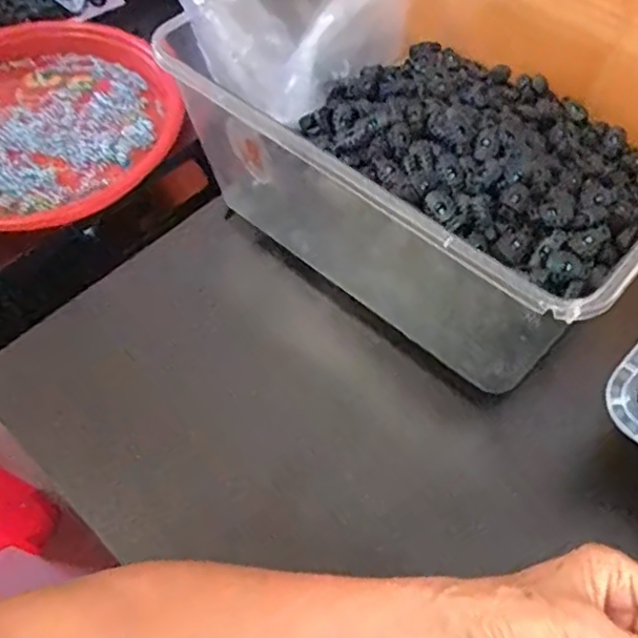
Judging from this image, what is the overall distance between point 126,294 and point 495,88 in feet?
1.13

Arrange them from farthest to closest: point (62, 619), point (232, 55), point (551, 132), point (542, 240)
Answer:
point (232, 55) → point (551, 132) → point (542, 240) → point (62, 619)

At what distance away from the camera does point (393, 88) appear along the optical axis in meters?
0.52

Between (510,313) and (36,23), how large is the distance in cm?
50.3

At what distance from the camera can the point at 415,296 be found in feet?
1.38

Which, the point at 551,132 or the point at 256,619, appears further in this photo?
the point at 551,132

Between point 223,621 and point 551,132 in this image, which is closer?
point 223,621

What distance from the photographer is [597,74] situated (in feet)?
1.74

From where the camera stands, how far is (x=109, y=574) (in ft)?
1.03

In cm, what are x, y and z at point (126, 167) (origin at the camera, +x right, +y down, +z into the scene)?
(-15.5, -12.2, 53.4)

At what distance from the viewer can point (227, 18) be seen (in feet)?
1.81

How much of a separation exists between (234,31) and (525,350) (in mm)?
357

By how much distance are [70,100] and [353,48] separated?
253mm

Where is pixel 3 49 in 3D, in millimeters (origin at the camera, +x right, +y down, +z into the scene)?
(-285, -243, 601)

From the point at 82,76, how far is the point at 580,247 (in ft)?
1.52

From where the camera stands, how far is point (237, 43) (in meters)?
0.55

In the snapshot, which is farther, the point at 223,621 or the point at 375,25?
the point at 375,25

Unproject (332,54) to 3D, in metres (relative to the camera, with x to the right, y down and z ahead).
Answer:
(0.011, -0.212, 0.530)

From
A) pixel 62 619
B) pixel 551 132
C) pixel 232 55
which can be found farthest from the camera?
pixel 232 55

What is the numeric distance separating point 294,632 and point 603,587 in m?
0.15

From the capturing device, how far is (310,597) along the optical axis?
0.31 metres

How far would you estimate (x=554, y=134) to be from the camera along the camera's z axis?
50.5 cm

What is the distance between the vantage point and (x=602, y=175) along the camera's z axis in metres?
0.48
